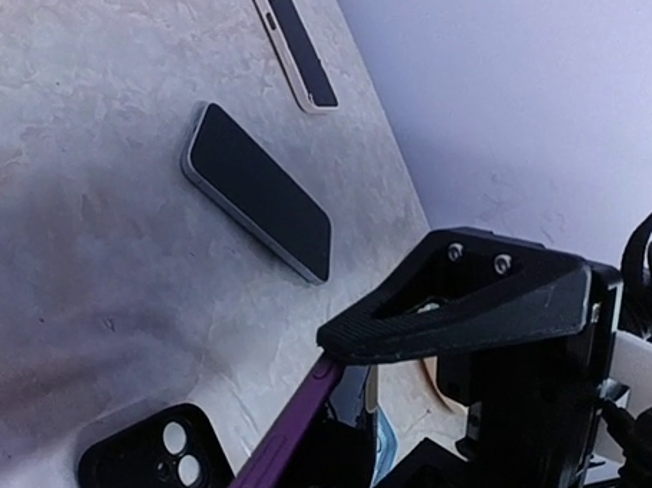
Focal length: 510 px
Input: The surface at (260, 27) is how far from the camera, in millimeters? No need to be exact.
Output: 450 mm
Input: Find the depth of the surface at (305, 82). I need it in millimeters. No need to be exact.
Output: 465 mm
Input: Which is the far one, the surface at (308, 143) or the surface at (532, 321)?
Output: the surface at (308, 143)
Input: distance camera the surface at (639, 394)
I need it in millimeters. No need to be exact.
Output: 146 mm
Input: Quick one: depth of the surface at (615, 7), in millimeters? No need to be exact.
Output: 597 mm
